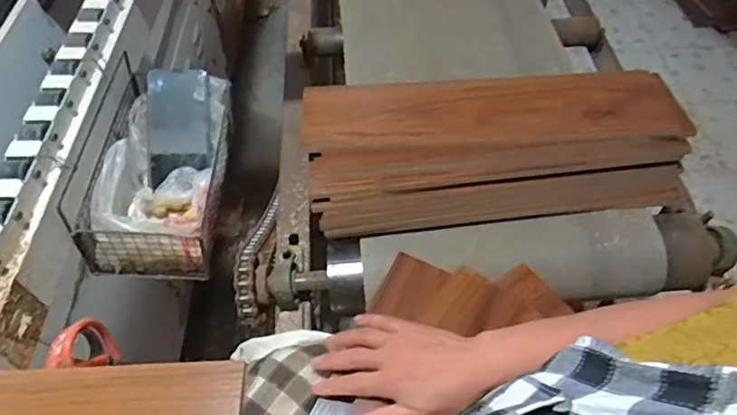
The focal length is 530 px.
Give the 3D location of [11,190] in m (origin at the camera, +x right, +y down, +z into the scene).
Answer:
(-0.329, -0.015, 0.487)

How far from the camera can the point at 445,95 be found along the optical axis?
721mm

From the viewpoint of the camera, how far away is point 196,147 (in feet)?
2.325

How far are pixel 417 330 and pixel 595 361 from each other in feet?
0.739

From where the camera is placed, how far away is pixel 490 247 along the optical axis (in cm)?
71.6

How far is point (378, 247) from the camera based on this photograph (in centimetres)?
70.9

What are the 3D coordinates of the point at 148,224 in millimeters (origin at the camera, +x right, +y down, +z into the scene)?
(-247, 19, 592)

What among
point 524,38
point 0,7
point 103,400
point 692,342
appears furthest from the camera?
point 524,38

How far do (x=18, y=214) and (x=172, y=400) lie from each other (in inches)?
10.34

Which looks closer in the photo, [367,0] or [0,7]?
[0,7]

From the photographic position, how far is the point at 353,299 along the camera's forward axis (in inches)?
27.77

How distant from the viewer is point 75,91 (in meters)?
0.591

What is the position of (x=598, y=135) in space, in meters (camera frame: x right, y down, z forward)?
(0.294, -0.092, 0.678)

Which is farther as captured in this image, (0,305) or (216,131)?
(216,131)

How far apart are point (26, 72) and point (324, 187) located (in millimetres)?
415

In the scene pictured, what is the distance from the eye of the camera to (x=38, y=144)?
1.716 ft

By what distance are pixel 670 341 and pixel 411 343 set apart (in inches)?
9.97

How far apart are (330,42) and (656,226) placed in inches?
26.50

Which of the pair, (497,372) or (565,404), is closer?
(565,404)

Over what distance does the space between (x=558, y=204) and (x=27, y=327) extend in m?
0.630

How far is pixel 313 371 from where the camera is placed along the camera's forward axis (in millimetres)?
546

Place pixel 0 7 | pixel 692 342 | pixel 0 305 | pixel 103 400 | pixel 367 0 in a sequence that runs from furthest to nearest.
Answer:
pixel 367 0 > pixel 0 7 > pixel 0 305 > pixel 103 400 > pixel 692 342

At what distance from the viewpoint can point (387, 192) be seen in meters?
0.673
